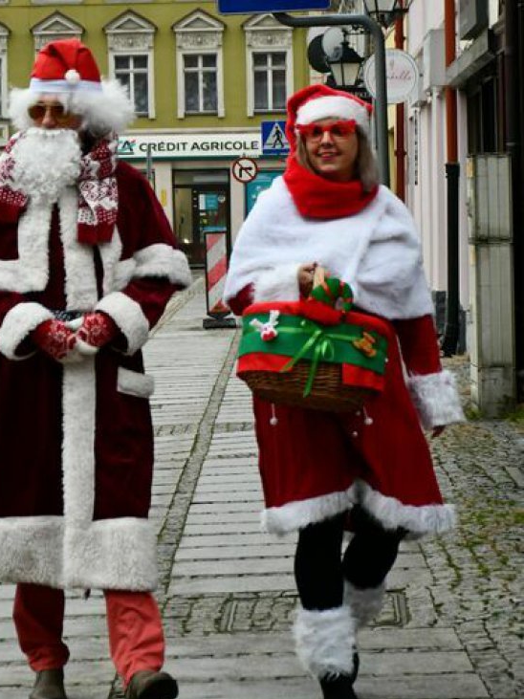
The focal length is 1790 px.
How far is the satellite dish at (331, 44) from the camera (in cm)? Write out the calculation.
Edge pixels: (338, 27), (327, 60)
Real size ≈ 38.6 cm
Size in pixels = √((338 − 327)² + (60 − 27)²) = 35 px
Distance = focal length × real size ÷ size in pixels = 1790 × 38.6 ÷ 35 = 1974.1 cm
